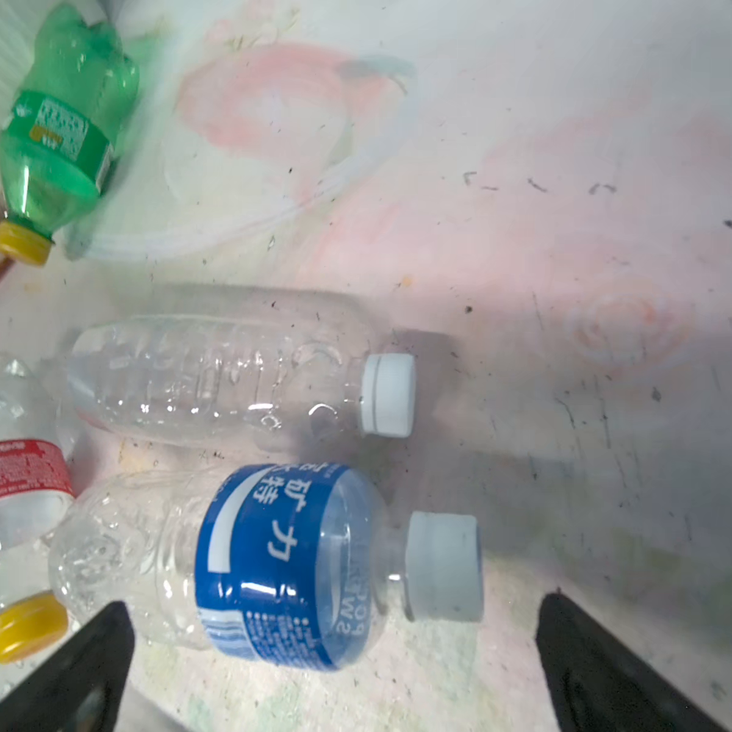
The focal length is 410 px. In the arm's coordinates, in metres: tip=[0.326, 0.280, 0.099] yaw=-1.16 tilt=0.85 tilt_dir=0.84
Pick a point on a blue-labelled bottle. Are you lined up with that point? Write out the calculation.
Blue-labelled bottle: pixel (257, 562)
Where the gripper would land, going straight down: (351, 605)
Gap right in the image ≈ -0.022 m
Gap up in the image ≈ 0.011 m
Image right, in the arm's axes = (cos(yaw), sin(yaw)) = (cos(-1.16), sin(-1.16)) = (0.399, -0.917)
Image up, in the arm's axes = (-sin(yaw), cos(yaw)) = (0.917, 0.399)
Move = gap right × image right + gap up × image up = -0.022 × (0.399, -0.917) + 0.011 × (0.917, 0.399) = (0.001, 0.025) m
Goal = tip + move = (0.326, 0.280) + (0.001, 0.025) = (0.327, 0.305) m
Distance to move = √(0.001² + 0.025²) = 0.025 m
Lined up (within 0.02 m)? 0.025 ≥ 0.02, so no
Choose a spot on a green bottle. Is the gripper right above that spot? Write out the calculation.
Green bottle: pixel (78, 89)
Where the gripper would land, going straight down: (351, 605)
Gap right in the image ≈ -0.197 m
Gap up in the image ≈ 0.277 m
Image right, in the arm's axes = (cos(yaw), sin(yaw)) = (cos(-1.16), sin(-1.16)) = (0.399, -0.917)
Image up, in the arm's axes = (-sin(yaw), cos(yaw)) = (0.917, 0.399)
Move = gap right × image right + gap up × image up = -0.197 × (0.399, -0.917) + 0.277 × (0.917, 0.399) = (0.175, 0.291) m
Goal = tip + move = (0.326, 0.280) + (0.175, 0.291) = (0.501, 0.571) m
Distance to move = √(0.175² + 0.291²) = 0.340 m
Lined up (within 0.02 m)? 0.340 ≥ 0.02, so no
